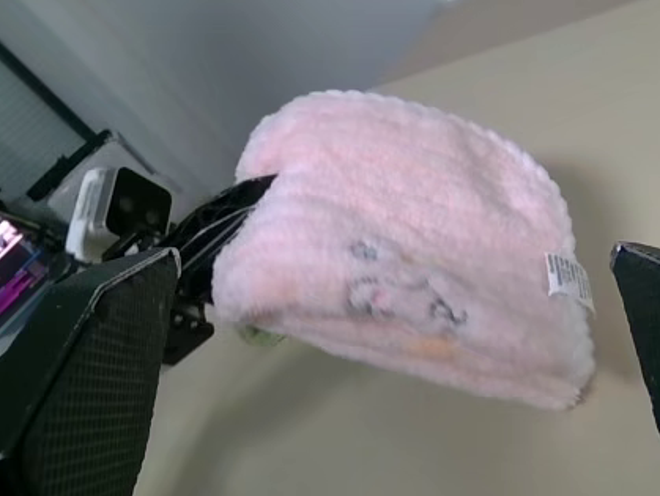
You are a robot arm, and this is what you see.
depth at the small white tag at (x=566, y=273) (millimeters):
256
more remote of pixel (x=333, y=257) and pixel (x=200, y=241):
pixel (x=200, y=241)
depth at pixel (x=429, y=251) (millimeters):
249
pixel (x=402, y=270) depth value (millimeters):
237
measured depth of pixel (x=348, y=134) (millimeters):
266
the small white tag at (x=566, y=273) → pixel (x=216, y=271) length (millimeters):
144
